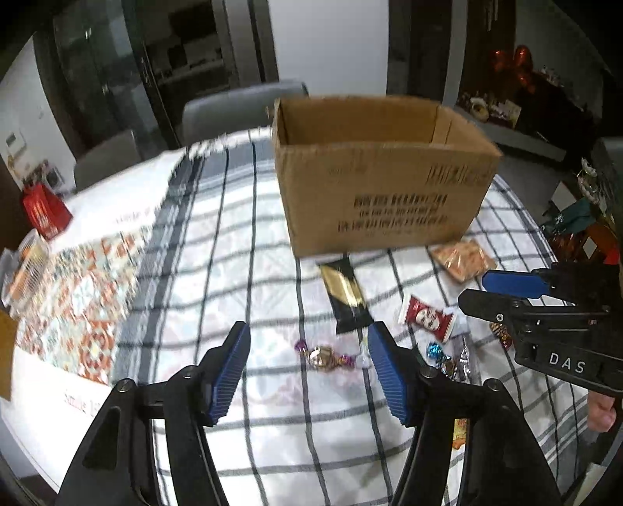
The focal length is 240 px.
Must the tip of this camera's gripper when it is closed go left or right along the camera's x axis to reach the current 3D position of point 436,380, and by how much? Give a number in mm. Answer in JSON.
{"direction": "right", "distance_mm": 46}

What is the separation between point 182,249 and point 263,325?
182 mm

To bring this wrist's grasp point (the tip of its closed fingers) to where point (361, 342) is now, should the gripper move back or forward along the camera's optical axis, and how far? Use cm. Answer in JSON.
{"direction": "forward", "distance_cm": 10.0}

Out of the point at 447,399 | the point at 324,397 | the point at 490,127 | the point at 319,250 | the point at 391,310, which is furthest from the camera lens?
the point at 490,127

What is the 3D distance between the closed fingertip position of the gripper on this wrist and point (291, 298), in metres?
0.139

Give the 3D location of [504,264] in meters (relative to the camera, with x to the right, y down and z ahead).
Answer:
(0.287, 0.000, 0.265)

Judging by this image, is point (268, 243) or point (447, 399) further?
point (268, 243)

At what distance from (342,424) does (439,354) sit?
11.7 cm

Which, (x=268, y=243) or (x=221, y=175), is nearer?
(x=268, y=243)

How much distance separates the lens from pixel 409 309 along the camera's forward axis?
0.236m

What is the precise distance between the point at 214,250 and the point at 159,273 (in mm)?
96

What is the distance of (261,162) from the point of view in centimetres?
44.0

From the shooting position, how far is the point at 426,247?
293mm

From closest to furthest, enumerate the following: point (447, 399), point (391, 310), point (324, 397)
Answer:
point (447, 399)
point (324, 397)
point (391, 310)

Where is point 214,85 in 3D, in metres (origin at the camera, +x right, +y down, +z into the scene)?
(-1.214, -2.314, 2.279)

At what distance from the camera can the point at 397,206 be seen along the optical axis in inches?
8.94

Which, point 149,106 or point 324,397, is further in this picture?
point 149,106

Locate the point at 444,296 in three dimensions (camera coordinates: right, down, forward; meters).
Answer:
(0.162, 0.038, 0.252)

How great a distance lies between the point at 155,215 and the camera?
0.384 metres

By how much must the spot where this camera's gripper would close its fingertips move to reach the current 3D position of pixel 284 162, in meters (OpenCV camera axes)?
(-0.019, -0.117, 0.050)

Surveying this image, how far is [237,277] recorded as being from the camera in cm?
28.9

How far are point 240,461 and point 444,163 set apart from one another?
344mm

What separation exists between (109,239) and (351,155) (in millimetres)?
487

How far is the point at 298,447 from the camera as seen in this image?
7.00 inches

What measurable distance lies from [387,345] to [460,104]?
2.600 meters

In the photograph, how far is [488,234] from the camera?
299 mm

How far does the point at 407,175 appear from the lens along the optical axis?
19.3 centimetres
